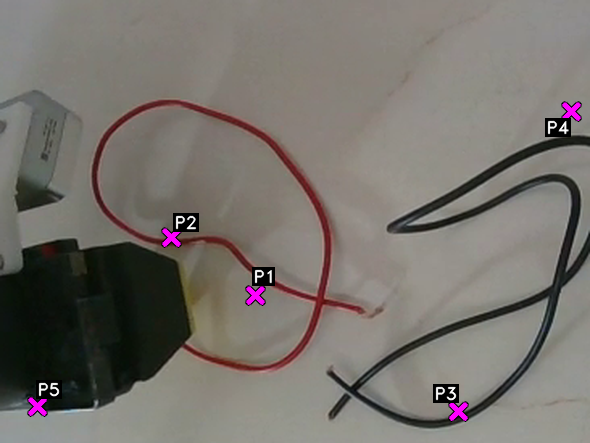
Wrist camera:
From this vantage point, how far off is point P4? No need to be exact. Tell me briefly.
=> Close to 25 centimetres.
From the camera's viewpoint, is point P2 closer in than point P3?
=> No.
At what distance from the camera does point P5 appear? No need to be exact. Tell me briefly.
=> Somewhere near 25 centimetres.
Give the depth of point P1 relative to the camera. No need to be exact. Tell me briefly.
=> 31 centimetres, roughly.
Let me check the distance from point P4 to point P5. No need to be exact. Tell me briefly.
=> Estimated: 24 centimetres.
